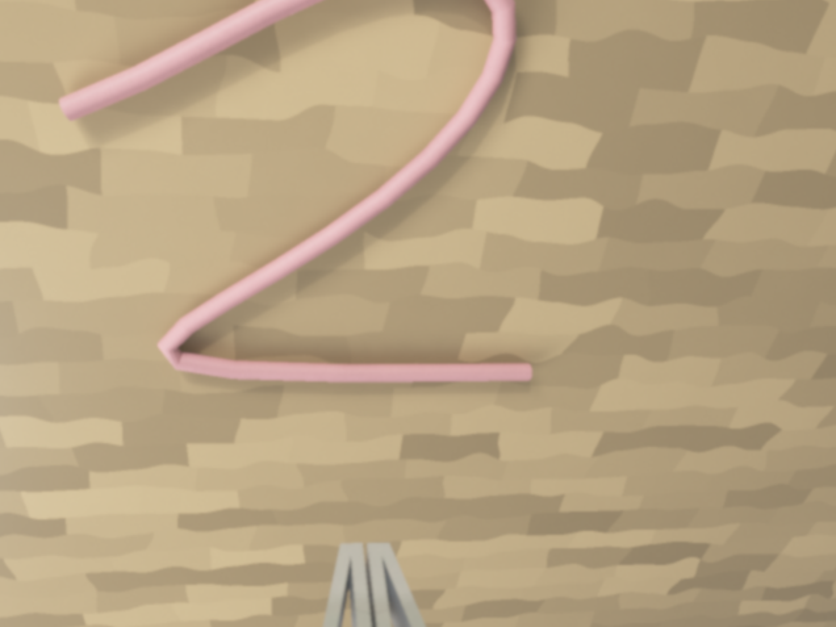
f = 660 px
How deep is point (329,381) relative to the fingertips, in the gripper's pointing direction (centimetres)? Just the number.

10.8

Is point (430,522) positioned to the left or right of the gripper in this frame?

right

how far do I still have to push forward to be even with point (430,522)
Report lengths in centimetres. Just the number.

11.2

